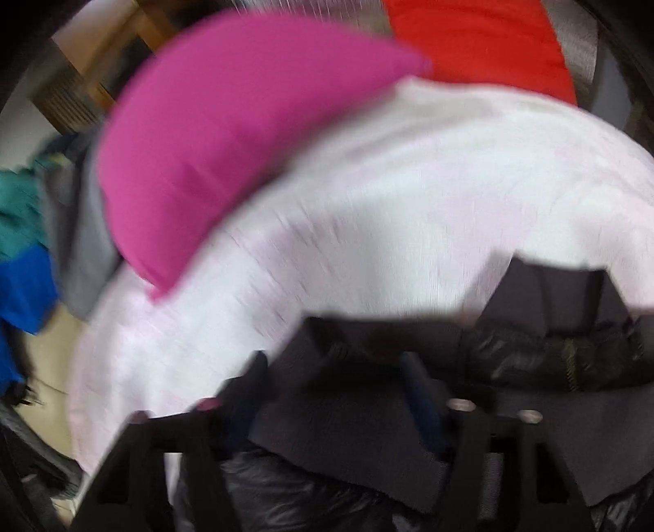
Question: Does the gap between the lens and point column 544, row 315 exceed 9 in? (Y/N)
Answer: N

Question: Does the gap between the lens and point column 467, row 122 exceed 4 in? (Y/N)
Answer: Y

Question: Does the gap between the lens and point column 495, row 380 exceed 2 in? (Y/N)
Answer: Y

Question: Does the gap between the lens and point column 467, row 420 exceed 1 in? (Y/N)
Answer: Y

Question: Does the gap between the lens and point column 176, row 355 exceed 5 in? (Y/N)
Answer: Y

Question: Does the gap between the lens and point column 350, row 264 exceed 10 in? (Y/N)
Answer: N

